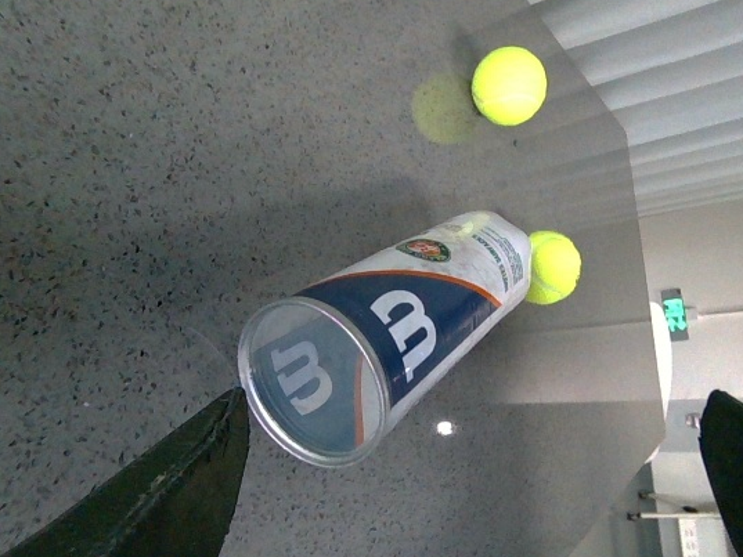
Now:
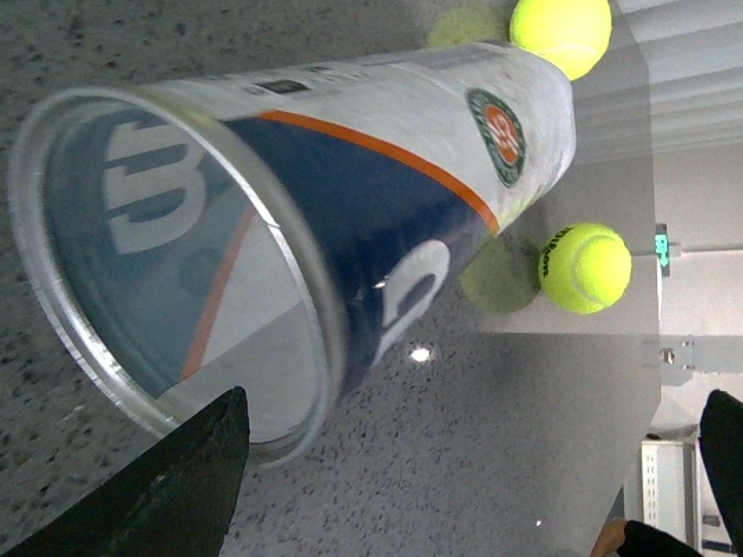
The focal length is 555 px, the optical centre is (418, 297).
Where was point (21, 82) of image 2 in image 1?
[165, 88]
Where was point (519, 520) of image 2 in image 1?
[497, 471]
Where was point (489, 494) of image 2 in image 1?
[464, 435]
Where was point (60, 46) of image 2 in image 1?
[182, 73]
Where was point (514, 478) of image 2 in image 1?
[489, 433]
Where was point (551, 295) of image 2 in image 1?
hidden
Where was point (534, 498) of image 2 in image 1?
[512, 460]
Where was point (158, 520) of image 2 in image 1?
on the gripper
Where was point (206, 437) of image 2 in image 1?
on the gripper
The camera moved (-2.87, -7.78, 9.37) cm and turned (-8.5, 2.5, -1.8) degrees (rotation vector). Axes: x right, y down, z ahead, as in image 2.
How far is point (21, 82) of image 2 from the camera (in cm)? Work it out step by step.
Match in image 1: (165, 88)
Lens distortion: small
Corrected for the turn = (165, 88) rotated by (8.5, -2.5, 1.8) degrees = (124, -28)
Shift in y = -28 − 82 = -110 px
Pixels from centre = -28 − 297 = -325 px
Depth = (focal length × move down − pixels from centre × move ahead) ÷ shift = (555 × (-7.78) − (-325) × 9.37) ÷ (-110) = (-4317.9 − (-3045.25)) ÷ (-110) = -1272.65 ÷ (-110) = 11.6 cm
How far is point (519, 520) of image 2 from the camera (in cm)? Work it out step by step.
Match in image 1: (497, 471)
Lens distortion: small
Corrected for the turn = (497, 471) rotated by (8.5, -2.5, 1.8) degrees = (466, 385)
Shift in y = 385 − 520 = -135 px
Pixels from centre = 385 − 297 = 88 px
Depth = (focal length × move down − pixels from centre × move ahead) ÷ shift = (555 × (-7.78) − 88 × 9.37) ÷ (-135) = (-4317.9 − 824.56) ÷ (-135) = -5142.46 ÷ (-135) = 38.1 cm
